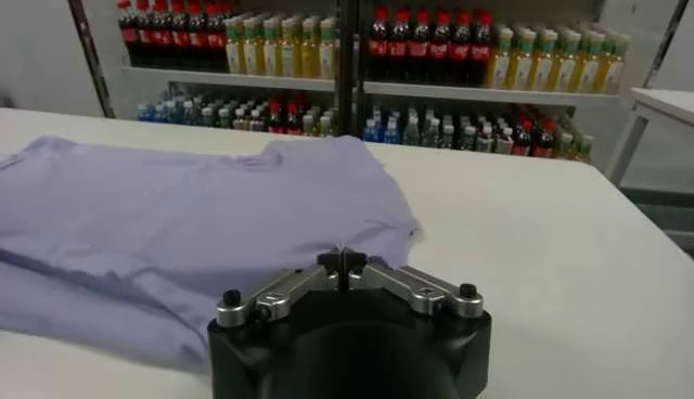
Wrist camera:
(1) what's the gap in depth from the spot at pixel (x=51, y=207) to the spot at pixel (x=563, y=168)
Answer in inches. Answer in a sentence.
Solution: How much farther the spot at pixel (x=563, y=168) is than the spot at pixel (x=51, y=207) from the camera: 5.0 in.
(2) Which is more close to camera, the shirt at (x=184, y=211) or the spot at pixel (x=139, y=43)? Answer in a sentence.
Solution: Of the two, the shirt at (x=184, y=211) and the spot at pixel (x=139, y=43), the one nearest the camera is the shirt at (x=184, y=211).
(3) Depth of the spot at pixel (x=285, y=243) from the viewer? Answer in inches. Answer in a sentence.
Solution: The distance between the lens and the spot at pixel (x=285, y=243) is 14.3 in.
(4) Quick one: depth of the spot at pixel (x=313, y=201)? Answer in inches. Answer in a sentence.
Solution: The camera is separated from the spot at pixel (x=313, y=201) by 17.2 in.
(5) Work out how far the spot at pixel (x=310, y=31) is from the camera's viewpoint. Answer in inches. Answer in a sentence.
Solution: The estimated depth of the spot at pixel (x=310, y=31) from the camera is 51.6 in.
